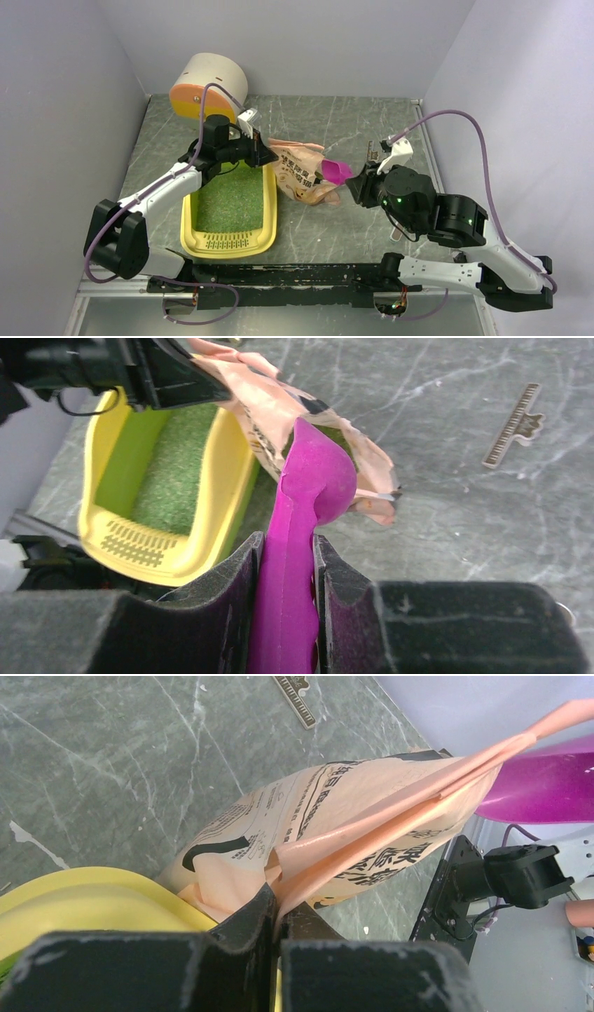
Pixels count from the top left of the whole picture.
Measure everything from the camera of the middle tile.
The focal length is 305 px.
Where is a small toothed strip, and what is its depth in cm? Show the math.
Position in the image: (515, 425)
Endpoints: (506, 422), (534, 438)
Span in pixels = √((534 - 506)² + (438 - 422)²) = 32 px
True span ≈ 4.4 cm
Depth = focal length × true span / span in pixels = 305 × 4.4 / 32 = 41.9 cm
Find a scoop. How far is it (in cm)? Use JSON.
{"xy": [311, 478], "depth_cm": 17.1}
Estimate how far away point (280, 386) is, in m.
0.27
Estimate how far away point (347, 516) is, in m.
0.48
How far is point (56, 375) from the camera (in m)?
0.30
